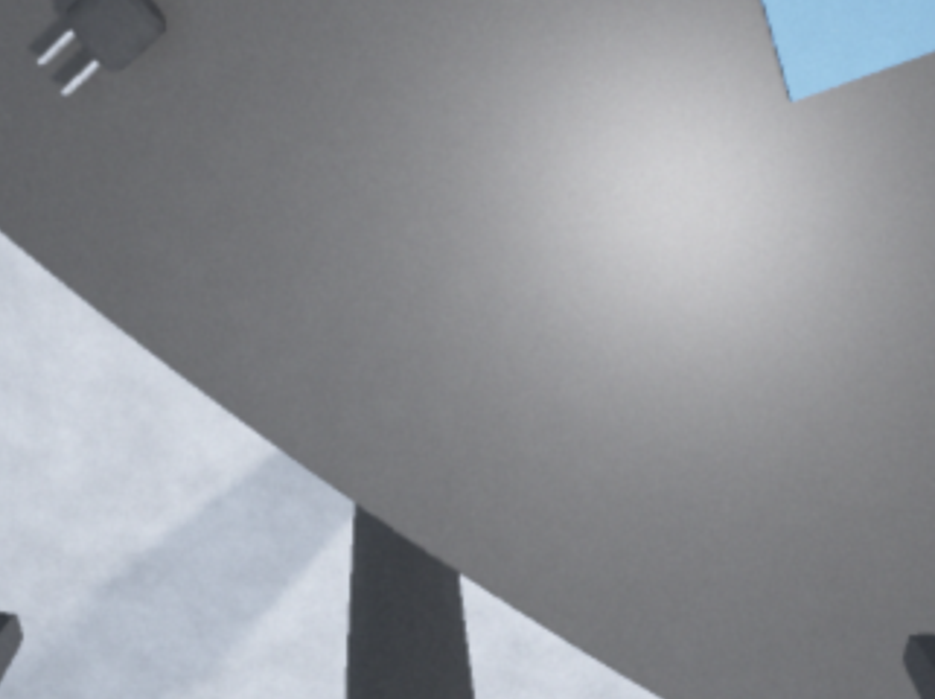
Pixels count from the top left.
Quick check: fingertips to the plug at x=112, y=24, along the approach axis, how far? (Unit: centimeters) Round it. The plug at x=112, y=24 is 19 cm ahead.
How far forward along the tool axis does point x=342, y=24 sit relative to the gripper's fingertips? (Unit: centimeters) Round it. Approximately 22 cm.
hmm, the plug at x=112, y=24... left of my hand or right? That's left.
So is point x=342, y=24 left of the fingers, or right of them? That's left.
